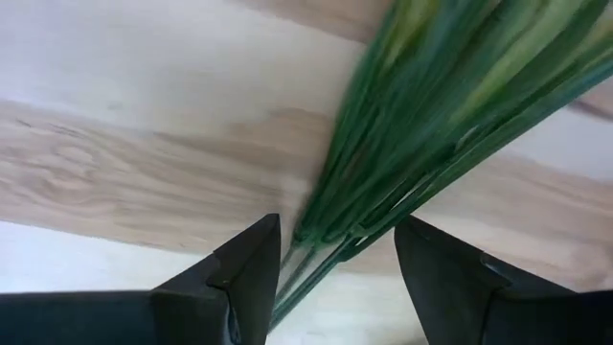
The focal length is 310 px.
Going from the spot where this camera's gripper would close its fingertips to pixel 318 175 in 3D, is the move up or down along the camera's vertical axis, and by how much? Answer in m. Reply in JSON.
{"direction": "up", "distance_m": 0.019}

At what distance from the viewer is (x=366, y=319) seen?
0.14m

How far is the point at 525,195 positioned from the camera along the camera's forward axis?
0.382ft

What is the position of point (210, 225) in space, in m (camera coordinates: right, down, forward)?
(-0.037, 0.019, 0.116)

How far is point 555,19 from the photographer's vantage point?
0.304 feet

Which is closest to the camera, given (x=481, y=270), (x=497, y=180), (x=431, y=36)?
(x=481, y=270)

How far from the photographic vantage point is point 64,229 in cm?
11.4

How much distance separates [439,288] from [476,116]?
6.1 centimetres

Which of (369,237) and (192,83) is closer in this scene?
(192,83)

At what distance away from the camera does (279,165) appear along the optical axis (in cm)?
10.7

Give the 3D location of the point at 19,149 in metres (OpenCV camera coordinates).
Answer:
(-0.095, -0.008, 0.101)

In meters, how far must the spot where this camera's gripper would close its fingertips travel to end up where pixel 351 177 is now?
0.02

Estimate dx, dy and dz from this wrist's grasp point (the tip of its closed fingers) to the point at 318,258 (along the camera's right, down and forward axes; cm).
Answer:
(-0.6, 1.4, 1.7)

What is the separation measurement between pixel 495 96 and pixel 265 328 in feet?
0.33

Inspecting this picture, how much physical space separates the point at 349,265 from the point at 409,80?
7.5cm

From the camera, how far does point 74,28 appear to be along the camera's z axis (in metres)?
0.09

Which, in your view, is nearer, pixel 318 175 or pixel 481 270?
pixel 481 270

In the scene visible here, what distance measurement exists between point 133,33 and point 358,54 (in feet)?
0.22

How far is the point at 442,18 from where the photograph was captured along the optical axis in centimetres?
9.0

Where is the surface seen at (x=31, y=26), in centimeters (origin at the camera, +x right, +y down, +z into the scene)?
(-7.8, -4.2, 8.7)

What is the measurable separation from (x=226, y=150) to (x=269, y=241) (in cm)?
3.6

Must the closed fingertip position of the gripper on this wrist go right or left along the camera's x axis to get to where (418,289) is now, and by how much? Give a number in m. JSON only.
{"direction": "right", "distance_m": 0.021}

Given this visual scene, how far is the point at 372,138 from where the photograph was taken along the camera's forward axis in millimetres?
105

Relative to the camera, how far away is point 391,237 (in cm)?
12.3

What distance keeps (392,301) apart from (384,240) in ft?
0.11

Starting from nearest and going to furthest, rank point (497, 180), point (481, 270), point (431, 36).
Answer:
point (481, 270) < point (431, 36) < point (497, 180)
